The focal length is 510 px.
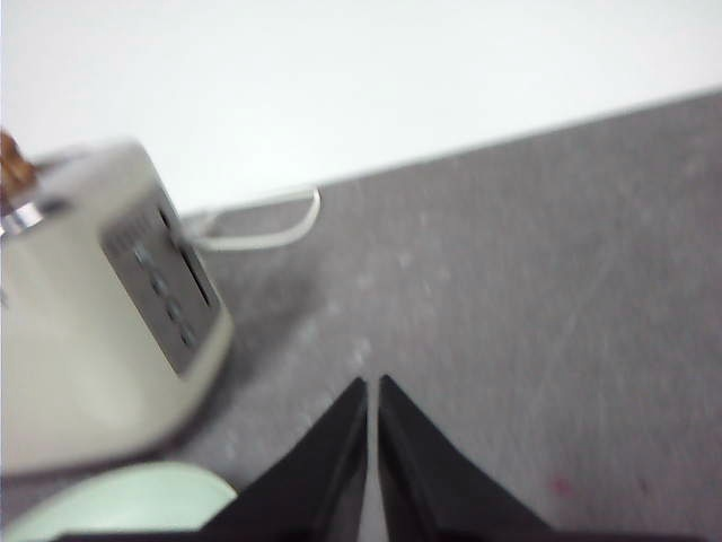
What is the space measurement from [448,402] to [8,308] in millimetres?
259

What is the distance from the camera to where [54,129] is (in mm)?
756

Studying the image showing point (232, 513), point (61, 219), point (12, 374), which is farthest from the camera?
point (12, 374)

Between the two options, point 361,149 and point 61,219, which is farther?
point 361,149

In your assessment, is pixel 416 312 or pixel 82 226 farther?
pixel 416 312

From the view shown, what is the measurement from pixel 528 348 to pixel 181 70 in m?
0.60

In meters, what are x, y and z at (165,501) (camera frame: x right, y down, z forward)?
(-0.121, 0.138, 0.303)

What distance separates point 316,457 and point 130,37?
2.466ft

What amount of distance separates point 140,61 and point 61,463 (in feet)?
1.81

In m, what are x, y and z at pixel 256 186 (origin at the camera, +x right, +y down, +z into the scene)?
(-0.174, -0.126, 0.779)

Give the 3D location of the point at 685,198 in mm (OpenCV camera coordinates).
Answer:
(282, -64, 456)

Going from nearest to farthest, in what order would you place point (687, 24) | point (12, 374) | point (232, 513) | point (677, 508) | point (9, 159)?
point (232, 513), point (677, 508), point (12, 374), point (9, 159), point (687, 24)

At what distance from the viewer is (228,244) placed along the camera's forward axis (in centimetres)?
65.2

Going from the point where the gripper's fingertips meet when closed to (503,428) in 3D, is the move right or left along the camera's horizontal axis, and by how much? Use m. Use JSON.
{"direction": "right", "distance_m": 0.076}

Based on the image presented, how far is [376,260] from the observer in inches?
20.30

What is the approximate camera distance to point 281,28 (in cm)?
65.9

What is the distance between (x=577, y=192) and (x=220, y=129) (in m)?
0.49

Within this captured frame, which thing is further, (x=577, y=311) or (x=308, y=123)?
(x=308, y=123)

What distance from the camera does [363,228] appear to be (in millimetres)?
595

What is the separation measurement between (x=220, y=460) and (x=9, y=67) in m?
0.69

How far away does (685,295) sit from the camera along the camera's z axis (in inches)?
13.71

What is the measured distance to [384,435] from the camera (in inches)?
4.00

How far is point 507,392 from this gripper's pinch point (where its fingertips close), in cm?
21.6

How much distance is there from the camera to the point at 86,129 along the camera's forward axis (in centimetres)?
75.4

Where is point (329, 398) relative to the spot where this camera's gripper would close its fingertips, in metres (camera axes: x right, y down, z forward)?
(-0.029, 0.061, 0.234)

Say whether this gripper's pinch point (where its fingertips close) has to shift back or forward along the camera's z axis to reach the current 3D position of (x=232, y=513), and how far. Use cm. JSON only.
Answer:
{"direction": "back", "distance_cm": 5.3}

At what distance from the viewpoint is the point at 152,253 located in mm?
336
